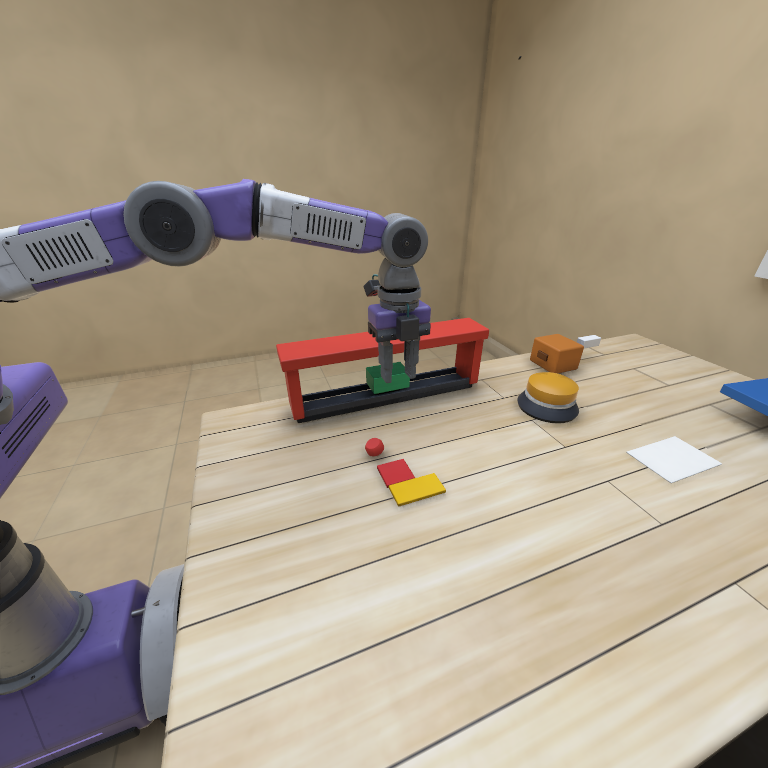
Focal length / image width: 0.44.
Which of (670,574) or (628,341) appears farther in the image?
(628,341)

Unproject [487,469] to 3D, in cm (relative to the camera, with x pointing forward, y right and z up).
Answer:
(67.4, 19.4, -16.0)

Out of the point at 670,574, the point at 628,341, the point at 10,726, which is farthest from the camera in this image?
the point at 628,341

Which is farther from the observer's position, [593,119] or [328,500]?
[593,119]

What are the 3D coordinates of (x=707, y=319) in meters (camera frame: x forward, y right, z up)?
(1.523, 1.369, 0.273)

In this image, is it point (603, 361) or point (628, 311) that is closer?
point (603, 361)

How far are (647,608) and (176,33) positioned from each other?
294.1 cm

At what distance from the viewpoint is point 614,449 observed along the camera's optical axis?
2.371ft

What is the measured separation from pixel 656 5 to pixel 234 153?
2181 millimetres

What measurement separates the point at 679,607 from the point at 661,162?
1884mm

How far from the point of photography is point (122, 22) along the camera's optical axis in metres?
1.81

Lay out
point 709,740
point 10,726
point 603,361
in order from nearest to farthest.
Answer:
1. point 709,740
2. point 10,726
3. point 603,361

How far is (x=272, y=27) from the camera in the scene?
6.605 feet

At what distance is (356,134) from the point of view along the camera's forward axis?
2395mm

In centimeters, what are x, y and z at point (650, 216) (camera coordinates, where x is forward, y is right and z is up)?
(166.1, 123.0, 77.3)

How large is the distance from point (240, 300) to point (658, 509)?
2654 millimetres

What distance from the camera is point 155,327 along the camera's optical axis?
2.51m

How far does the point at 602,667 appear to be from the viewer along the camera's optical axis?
1.318 ft

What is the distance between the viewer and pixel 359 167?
2.49 m

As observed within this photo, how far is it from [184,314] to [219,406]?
2.645ft

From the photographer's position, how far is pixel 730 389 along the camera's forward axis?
0.79m

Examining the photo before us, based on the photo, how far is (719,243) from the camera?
143.9cm

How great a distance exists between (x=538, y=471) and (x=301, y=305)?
8.035 ft
